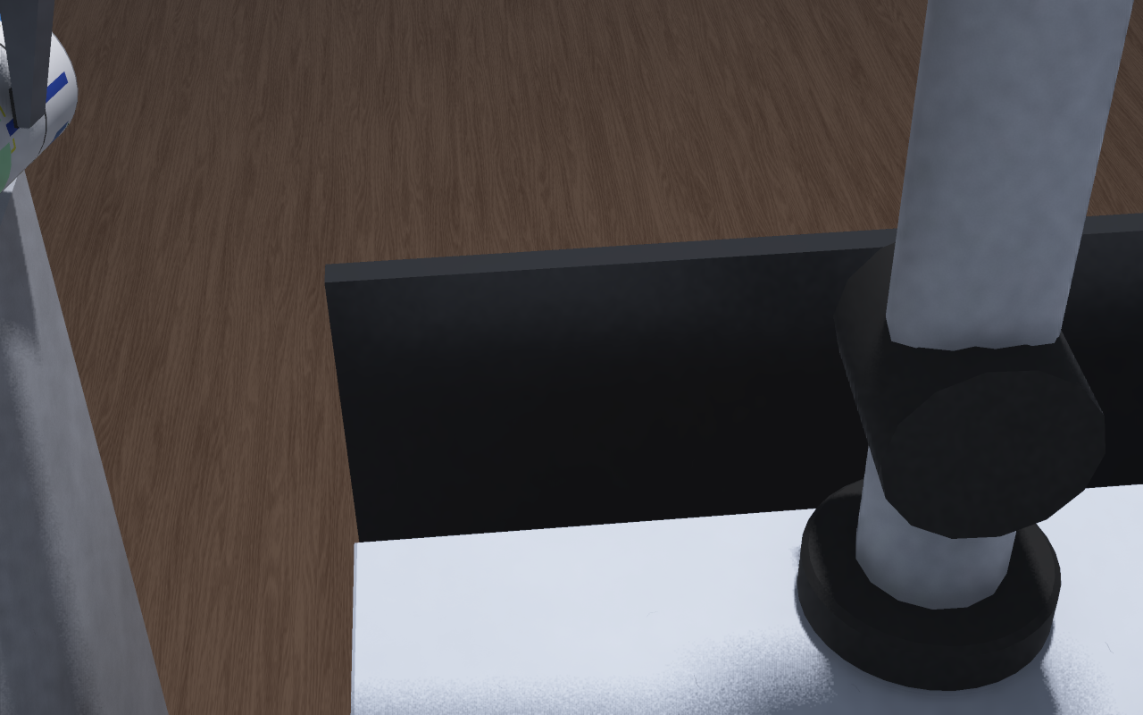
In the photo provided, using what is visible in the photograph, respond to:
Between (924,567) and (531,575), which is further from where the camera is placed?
(531,575)

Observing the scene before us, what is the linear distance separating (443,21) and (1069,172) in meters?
2.555

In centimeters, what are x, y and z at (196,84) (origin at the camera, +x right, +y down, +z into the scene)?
(-69.8, -50.8, 292.9)

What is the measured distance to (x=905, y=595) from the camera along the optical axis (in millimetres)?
846

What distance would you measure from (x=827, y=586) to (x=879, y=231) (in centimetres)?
26.1

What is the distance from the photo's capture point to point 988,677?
839 mm

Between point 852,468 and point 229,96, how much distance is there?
203.8 centimetres

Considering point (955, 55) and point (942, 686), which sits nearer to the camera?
point (955, 55)

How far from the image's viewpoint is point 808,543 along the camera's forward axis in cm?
88.5

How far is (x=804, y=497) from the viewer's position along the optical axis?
3.690 ft

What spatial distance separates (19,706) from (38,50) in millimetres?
292

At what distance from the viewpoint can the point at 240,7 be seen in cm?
318.1

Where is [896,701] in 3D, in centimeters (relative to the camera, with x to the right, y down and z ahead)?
(17.4, 18.4, 84.0)

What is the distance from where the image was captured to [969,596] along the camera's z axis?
2.758 ft

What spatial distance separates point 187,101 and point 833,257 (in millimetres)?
2112

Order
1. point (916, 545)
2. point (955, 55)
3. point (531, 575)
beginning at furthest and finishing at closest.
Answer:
point (531, 575) → point (916, 545) → point (955, 55)

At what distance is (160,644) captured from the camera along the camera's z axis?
1.851m

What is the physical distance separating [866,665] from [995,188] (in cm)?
29.2

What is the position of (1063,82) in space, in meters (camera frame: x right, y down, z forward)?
(0.204, -0.114, 0.650)

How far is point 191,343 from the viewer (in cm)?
230.7

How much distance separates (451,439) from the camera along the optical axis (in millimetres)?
1060

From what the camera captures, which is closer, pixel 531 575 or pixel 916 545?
pixel 916 545

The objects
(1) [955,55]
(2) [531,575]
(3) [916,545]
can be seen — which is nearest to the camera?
(1) [955,55]
